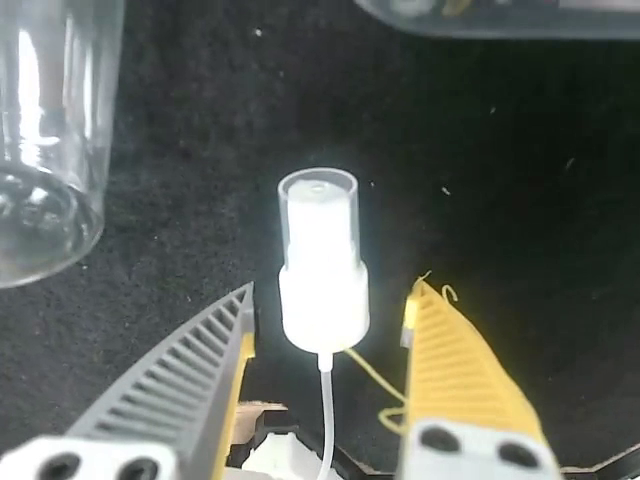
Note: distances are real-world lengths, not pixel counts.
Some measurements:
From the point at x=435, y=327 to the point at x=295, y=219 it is 0.042 m.
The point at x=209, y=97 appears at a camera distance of 0.102 m.
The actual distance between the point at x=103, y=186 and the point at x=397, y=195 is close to 0.074 m.
